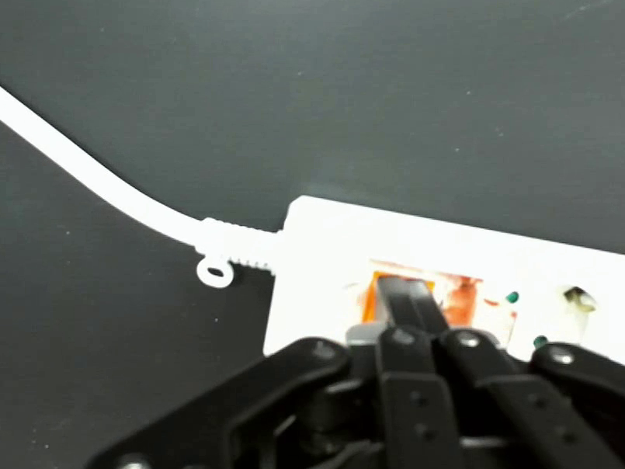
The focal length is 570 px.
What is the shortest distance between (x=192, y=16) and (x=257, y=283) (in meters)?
0.098

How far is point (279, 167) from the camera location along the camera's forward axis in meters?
0.208

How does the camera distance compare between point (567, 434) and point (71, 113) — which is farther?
point (71, 113)

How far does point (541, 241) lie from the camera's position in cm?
20.5

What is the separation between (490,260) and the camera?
7.58 inches

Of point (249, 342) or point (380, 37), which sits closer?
point (380, 37)

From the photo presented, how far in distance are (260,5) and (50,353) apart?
0.158 m

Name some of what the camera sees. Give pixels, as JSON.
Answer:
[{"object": "thick white cable", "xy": [12, 110]}]

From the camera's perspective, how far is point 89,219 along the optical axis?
0.216m

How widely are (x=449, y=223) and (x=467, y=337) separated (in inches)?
3.40

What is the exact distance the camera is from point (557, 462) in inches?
3.22

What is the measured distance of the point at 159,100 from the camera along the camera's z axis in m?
0.205

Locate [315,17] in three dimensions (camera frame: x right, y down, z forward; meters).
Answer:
(0.001, -0.074, 0.197)

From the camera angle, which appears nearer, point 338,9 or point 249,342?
point 338,9

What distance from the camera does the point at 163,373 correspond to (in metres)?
0.229

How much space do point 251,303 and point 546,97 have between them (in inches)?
5.08

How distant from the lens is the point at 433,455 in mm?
82

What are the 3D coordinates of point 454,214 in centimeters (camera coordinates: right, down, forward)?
(5.2, -0.7, 20.9)
